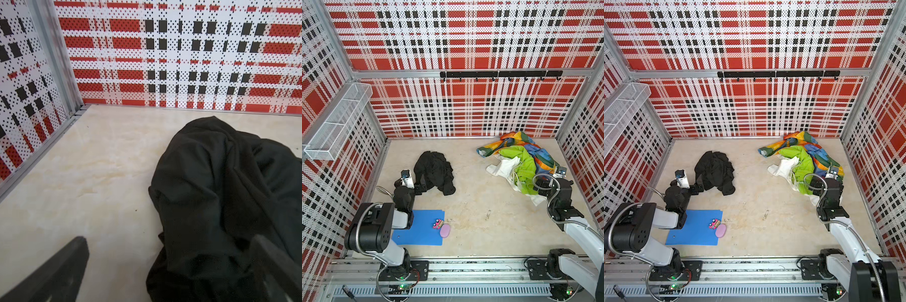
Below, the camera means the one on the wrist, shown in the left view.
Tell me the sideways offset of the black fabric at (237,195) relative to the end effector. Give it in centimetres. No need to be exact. 6 centimetres right.
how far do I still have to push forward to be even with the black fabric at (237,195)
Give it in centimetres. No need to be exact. 5 centimetres.
